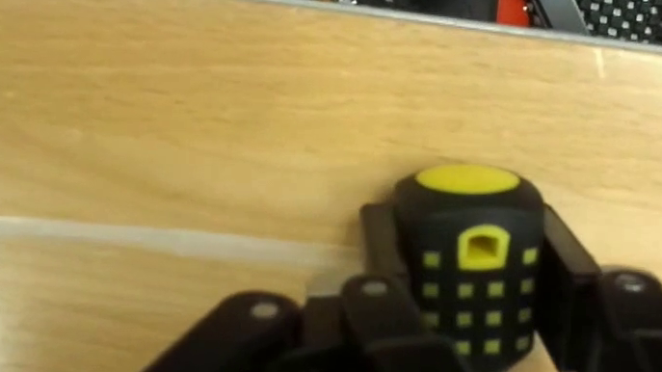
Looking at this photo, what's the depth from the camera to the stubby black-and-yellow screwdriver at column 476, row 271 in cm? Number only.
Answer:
14.1
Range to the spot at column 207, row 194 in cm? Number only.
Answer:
17.8
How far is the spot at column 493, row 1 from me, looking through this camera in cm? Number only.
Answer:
28.8
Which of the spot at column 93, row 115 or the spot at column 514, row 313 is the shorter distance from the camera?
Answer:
spot at column 514, row 313
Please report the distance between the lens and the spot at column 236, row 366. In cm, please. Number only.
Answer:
10.2
